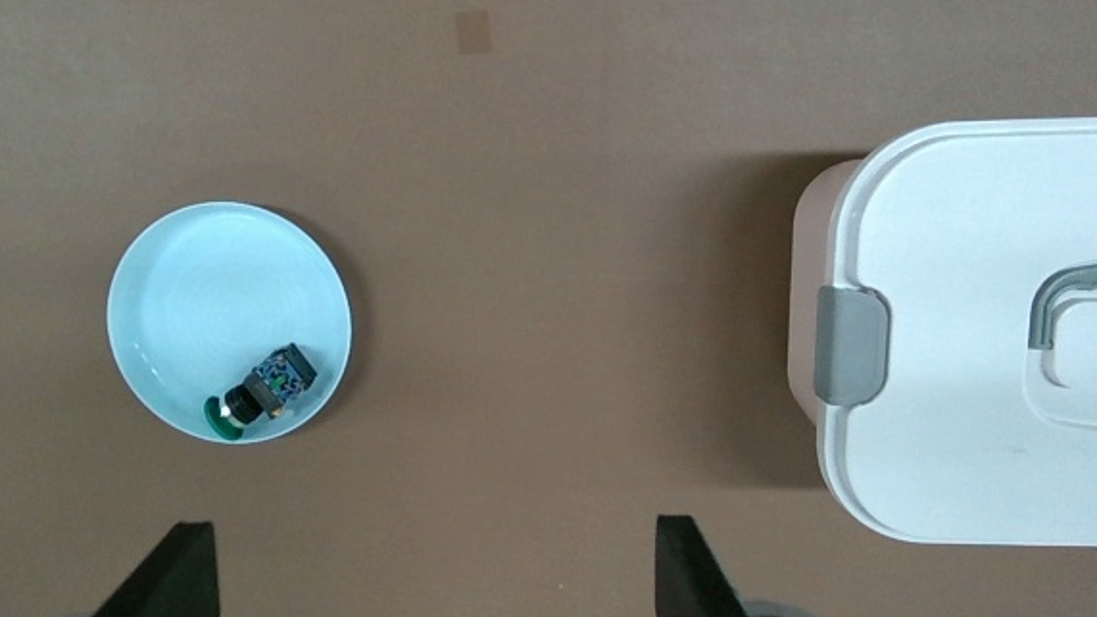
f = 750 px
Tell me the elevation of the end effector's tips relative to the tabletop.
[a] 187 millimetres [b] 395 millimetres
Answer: [b]
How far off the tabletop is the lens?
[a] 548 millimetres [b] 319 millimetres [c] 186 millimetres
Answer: [a]
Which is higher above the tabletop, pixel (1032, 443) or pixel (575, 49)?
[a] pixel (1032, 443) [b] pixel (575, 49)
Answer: [a]
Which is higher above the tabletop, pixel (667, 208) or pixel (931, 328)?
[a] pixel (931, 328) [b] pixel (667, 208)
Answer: [a]
